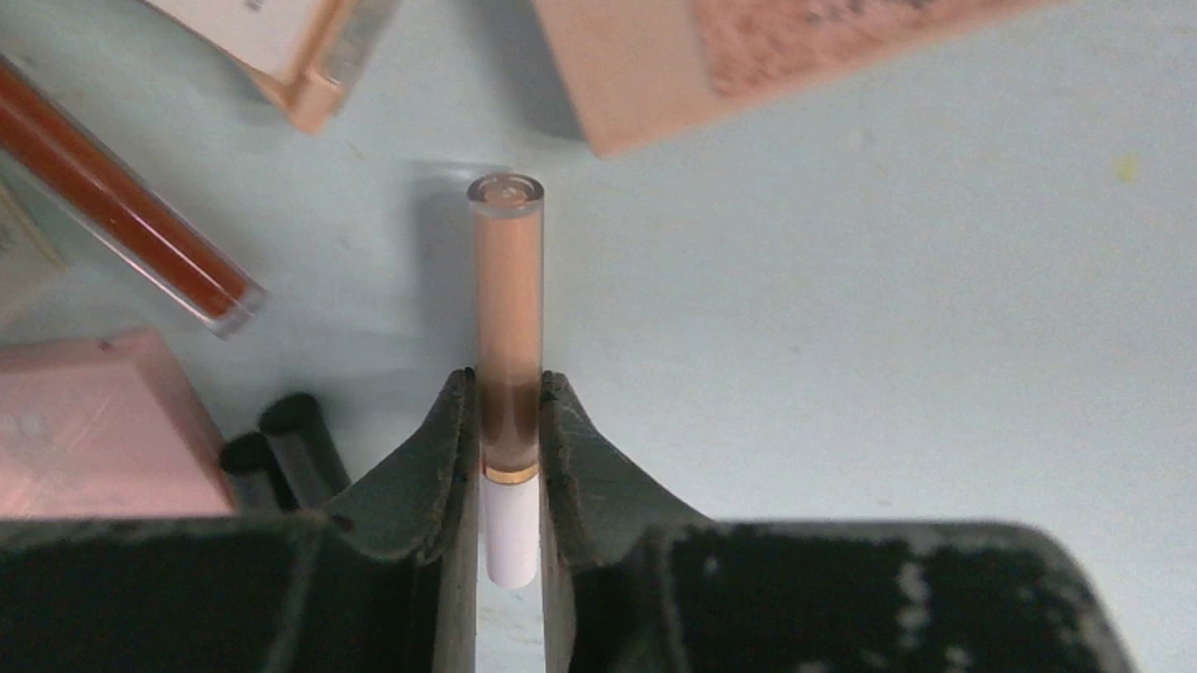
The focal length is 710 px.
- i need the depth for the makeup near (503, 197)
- It's roughly 5 in from the lens.
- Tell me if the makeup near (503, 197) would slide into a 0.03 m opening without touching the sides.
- Yep
